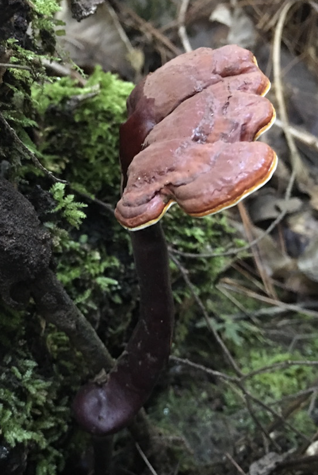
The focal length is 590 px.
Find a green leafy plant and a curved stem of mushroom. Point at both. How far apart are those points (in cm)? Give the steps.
Green leafy plant: pixel (68, 205), depth ≈ 22.9 cm
Curved stem of mushroom: pixel (140, 345), depth ≈ 22.8 cm
Difference across the image ≈ 6.1 cm
Depth difference = 22.9 − 22.8 = 0.1 cm
Distance = √(difference across the image² + depth difference²) = √(6.1² + 0.1²) = 6.1 cm
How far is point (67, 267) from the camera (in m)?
0.265
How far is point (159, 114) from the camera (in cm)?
19.8
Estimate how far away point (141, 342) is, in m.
0.228
